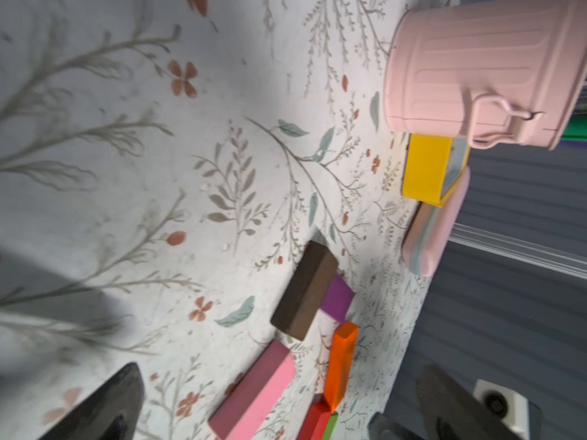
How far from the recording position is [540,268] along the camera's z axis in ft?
2.408

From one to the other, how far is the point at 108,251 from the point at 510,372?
87.4cm

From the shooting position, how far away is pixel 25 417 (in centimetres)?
8.3

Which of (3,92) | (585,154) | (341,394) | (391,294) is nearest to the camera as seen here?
(3,92)

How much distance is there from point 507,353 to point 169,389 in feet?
2.723

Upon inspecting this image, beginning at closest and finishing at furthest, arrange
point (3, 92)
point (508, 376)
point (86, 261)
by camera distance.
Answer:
point (3, 92)
point (86, 261)
point (508, 376)

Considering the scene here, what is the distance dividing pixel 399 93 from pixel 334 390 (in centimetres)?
26.9

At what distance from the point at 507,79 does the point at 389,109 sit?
0.078 m

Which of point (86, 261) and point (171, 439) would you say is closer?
point (86, 261)

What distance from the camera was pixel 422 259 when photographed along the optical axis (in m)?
0.387

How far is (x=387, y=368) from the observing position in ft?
1.838

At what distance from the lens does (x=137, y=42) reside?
83 millimetres

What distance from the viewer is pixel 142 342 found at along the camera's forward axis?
110mm

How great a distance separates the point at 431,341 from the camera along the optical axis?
758mm

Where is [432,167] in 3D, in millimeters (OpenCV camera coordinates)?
(148, -53, 304)

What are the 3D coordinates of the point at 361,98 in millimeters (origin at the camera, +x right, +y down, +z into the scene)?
(49, -82, 204)

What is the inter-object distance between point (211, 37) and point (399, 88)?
16.9 centimetres

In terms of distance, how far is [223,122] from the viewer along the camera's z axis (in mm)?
115

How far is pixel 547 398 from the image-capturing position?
628 mm

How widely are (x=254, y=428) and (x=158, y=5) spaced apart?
20.3 centimetres

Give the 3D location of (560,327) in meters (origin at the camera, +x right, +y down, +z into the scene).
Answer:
(0.618, 0.235, 0.669)

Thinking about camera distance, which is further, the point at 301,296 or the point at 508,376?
the point at 508,376

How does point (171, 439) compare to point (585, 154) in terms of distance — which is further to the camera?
point (585, 154)
